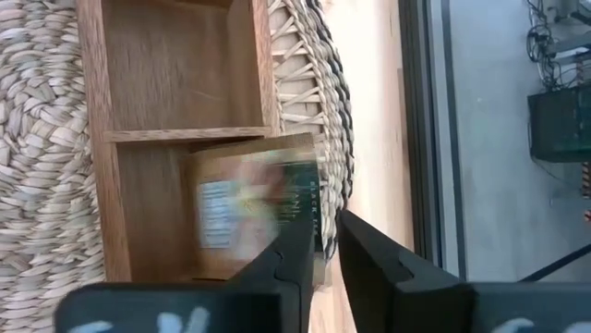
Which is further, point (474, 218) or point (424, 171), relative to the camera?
point (474, 218)

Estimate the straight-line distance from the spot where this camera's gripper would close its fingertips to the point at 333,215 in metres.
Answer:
0.120

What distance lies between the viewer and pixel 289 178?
129 mm

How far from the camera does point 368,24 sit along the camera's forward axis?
0.251m

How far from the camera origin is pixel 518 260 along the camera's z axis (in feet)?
6.474

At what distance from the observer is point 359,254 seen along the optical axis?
7.9 cm

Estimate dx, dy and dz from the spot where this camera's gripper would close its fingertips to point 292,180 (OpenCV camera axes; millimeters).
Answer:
(-12, -13, 19)

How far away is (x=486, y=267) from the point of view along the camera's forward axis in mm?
1787

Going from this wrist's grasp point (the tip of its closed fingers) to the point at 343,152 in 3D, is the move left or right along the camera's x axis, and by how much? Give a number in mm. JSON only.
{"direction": "right", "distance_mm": 27}

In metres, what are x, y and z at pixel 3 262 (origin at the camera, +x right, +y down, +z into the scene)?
(-0.132, 0.043, 0.134)

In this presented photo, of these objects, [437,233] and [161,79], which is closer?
[161,79]

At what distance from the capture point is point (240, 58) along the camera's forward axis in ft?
0.527

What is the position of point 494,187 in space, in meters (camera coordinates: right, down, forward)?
(1.226, 0.121, 1.837)

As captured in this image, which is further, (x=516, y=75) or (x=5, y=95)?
(x=516, y=75)

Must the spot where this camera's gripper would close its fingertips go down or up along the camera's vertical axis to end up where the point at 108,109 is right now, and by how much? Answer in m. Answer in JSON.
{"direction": "up", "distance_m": 0.040}

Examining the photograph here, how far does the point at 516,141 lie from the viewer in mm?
1965

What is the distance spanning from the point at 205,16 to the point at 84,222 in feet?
0.417

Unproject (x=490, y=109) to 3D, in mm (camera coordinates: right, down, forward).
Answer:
(1197, -358, 1827)

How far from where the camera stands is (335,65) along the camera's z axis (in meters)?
0.230

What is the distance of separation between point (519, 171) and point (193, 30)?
94.16 inches

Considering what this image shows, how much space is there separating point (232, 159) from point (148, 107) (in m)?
0.059

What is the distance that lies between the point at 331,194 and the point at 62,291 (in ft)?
0.546

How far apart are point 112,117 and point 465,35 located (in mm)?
2057

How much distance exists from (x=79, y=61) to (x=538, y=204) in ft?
8.897

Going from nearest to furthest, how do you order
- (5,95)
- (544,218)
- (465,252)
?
(5,95), (465,252), (544,218)

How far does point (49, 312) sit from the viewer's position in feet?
0.464

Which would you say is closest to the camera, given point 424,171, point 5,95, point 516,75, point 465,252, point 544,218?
point 5,95
